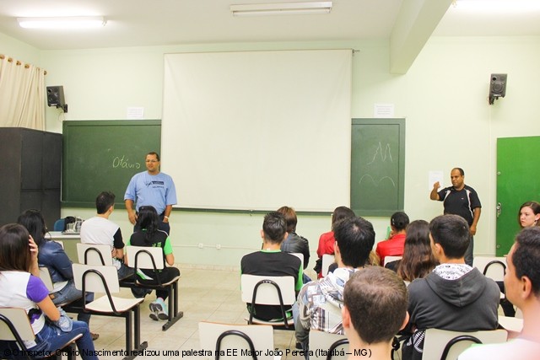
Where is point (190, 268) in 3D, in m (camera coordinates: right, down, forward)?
(-1.22, 1.36, 6.06)

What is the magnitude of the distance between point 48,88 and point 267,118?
360 centimetres

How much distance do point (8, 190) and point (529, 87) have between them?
7.41 m

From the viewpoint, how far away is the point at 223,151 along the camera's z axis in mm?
5887

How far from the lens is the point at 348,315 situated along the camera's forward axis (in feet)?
3.97

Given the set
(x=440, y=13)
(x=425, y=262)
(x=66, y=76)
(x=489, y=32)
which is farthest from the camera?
(x=66, y=76)

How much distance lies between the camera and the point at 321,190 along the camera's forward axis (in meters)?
5.66

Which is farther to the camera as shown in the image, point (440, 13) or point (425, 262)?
point (440, 13)

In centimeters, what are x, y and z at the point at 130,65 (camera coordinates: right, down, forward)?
(-222, -182, 627)

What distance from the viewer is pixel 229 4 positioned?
468 centimetres

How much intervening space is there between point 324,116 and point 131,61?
320 cm

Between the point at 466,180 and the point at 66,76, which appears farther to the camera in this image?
the point at 66,76

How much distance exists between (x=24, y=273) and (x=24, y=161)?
4301 millimetres

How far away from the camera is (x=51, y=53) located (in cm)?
650

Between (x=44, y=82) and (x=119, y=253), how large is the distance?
4318 mm

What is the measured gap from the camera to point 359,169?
5.67 meters

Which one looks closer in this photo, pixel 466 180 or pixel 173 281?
pixel 173 281

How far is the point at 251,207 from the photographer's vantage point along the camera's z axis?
584cm

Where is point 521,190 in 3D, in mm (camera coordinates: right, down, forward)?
(3323, 134, 5211)

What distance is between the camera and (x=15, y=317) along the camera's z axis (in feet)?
6.43

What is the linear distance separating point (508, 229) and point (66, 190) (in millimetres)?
6615

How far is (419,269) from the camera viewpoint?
7.72ft

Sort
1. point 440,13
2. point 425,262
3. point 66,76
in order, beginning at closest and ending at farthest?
point 425,262 → point 440,13 → point 66,76
